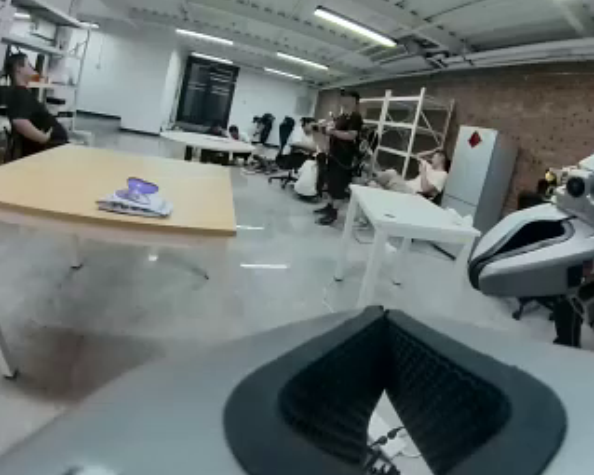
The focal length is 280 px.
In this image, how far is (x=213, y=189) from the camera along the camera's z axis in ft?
4.32

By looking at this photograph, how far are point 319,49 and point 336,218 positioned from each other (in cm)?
387.9

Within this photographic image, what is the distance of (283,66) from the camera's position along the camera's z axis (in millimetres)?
5573

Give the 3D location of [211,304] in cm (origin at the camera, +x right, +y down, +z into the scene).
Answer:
(-53.5, 42.1, 182.8)

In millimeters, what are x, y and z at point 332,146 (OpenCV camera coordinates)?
(396, -1088, 3243)

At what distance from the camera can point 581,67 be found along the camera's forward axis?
5.170 ft

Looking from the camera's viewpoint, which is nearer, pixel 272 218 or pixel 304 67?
pixel 272 218

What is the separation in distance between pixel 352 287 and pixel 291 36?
17.265 feet

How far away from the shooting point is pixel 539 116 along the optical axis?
2188 millimetres

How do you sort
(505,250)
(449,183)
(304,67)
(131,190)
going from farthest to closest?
(304,67), (449,183), (131,190), (505,250)

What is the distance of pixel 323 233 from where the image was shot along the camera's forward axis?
327.0cm

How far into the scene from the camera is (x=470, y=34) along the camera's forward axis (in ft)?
8.80

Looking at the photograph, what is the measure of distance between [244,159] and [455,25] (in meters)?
4.91

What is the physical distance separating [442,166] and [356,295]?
7.547ft

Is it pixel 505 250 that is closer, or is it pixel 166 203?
pixel 505 250

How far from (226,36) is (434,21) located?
4.42 m

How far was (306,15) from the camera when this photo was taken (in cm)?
384.9

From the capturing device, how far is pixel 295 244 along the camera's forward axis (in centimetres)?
285.8

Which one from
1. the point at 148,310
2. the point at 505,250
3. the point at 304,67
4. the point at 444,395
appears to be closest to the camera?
the point at 444,395

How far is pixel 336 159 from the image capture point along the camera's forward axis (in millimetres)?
3305

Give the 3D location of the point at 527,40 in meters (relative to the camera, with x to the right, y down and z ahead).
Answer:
(2.835, -2.453, 2.164)

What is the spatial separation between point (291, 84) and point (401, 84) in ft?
8.35

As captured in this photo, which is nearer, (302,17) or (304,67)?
(302,17)
